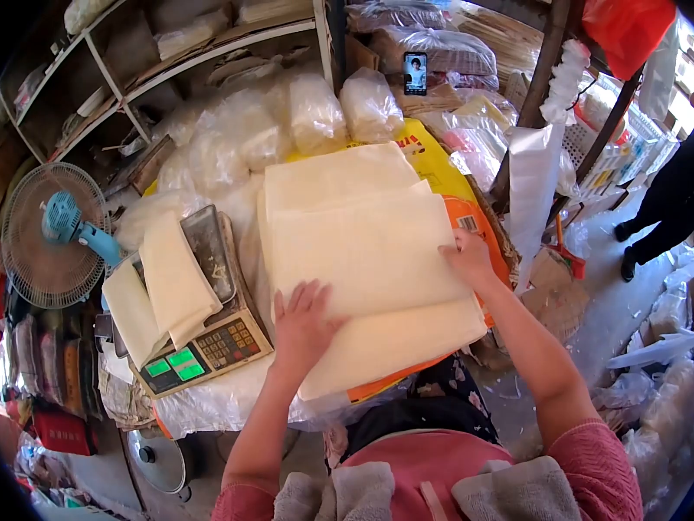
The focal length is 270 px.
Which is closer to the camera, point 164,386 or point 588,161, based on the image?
point 164,386

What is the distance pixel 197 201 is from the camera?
0.56 m

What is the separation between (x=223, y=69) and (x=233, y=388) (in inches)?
69.98

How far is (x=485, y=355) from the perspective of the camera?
0.82 meters

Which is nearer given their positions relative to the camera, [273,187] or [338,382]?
[338,382]

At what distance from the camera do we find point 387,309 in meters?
0.40

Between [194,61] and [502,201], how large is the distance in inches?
38.34

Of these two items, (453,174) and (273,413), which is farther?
(453,174)

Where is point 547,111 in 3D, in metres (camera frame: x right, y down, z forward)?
(0.302, -0.233, 0.275)

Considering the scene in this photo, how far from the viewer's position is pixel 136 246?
505mm

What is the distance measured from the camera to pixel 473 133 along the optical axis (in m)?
0.63

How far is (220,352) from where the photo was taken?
0.44m

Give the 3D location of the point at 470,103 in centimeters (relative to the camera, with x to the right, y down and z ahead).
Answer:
(39.5, -51.7, 69.6)

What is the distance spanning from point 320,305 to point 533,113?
0.47m

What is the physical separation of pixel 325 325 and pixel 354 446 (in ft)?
0.88

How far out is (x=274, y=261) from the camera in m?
0.49

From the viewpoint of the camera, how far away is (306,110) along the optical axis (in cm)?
58.1

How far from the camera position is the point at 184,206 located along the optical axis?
54.4cm

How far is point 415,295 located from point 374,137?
1.494 ft

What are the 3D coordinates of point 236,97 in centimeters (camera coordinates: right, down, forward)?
(-36.2, -52.5, 69.2)

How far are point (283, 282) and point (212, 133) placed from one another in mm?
474

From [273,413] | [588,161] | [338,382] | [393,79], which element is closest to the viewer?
[273,413]

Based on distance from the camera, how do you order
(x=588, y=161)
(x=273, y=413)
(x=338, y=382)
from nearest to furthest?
(x=273, y=413) < (x=338, y=382) < (x=588, y=161)
